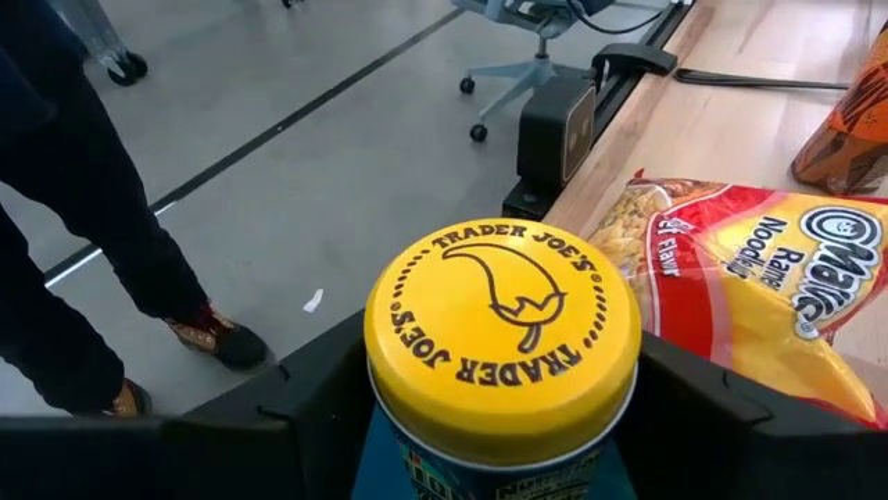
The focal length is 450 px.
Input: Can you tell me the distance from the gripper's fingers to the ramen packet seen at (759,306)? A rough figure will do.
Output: 3 inches
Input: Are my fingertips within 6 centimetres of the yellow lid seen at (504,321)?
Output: yes
